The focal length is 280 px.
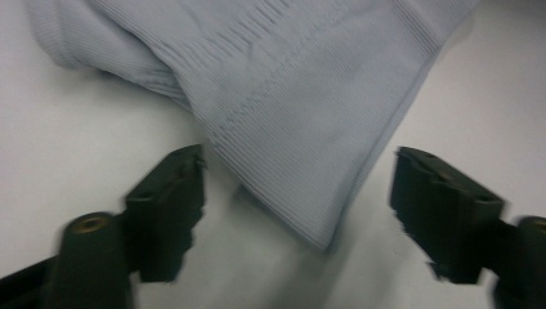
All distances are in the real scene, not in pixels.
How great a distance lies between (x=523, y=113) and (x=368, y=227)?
111 mm

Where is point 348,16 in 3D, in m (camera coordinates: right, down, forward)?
(0.039, -0.071, 0.143)

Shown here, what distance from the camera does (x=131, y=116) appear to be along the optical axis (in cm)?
13.3

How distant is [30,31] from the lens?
0.490 feet

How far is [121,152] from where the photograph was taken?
0.13 meters

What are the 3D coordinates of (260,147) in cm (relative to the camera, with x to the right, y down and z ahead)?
(-0.5, -0.3, 11.2)

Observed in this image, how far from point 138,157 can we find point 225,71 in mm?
56

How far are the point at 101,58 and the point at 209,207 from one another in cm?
7.5

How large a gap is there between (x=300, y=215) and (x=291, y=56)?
0.07 metres

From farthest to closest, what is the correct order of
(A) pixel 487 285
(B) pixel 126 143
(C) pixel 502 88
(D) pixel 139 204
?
(C) pixel 502 88 > (B) pixel 126 143 > (A) pixel 487 285 > (D) pixel 139 204

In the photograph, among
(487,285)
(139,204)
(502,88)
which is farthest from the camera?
(502,88)

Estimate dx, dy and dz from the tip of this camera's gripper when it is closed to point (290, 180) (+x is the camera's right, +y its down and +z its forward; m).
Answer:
(-0.002, 0.003, 0.003)

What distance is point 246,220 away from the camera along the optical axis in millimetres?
118

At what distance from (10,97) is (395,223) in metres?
0.19

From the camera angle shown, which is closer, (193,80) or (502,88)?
(193,80)

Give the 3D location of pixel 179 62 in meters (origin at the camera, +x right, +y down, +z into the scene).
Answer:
(-0.036, -0.036, 0.108)

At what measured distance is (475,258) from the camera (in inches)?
2.66

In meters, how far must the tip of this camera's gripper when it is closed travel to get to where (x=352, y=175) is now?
0.03

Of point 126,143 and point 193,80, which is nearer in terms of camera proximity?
point 193,80

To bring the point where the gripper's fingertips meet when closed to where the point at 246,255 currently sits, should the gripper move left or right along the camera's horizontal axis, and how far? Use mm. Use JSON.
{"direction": "left", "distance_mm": 20}

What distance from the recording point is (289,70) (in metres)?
0.12

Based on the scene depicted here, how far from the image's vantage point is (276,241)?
115 millimetres

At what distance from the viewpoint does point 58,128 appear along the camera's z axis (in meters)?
0.13

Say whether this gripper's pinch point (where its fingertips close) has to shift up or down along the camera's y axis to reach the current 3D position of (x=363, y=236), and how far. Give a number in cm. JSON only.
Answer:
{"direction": "down", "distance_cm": 2.7}

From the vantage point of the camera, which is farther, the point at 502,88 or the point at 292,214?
the point at 502,88

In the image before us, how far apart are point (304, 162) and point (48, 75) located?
0.443ft

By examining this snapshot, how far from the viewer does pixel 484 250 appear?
0.220 ft
